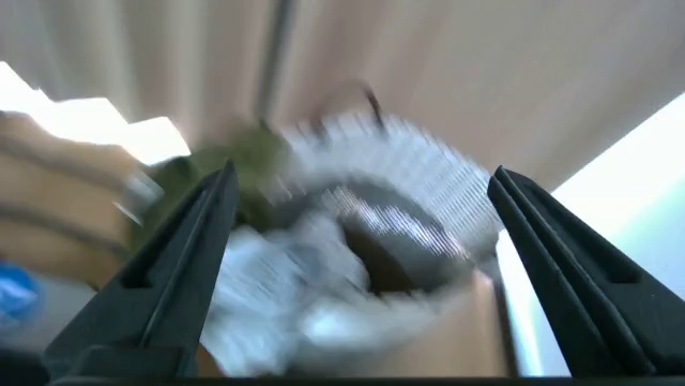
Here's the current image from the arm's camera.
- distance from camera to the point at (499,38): 704 mm
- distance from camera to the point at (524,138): 899 mm
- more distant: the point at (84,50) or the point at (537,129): the point at (537,129)
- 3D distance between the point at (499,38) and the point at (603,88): 280 mm
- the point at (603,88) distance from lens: 767 mm
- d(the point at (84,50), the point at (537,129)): 1077 mm
